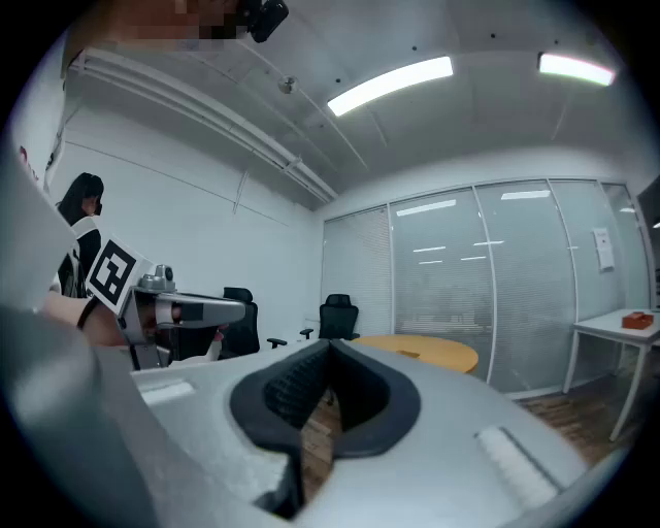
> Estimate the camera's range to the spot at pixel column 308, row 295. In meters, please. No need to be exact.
2.47 m
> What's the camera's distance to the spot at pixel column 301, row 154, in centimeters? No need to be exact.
247 cm
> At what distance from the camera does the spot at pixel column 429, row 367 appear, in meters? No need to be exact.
0.07 m
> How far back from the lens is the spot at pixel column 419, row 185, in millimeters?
1771 mm
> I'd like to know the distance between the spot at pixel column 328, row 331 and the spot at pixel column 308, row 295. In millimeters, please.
750 mm
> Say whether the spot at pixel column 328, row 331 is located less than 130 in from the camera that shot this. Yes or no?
yes
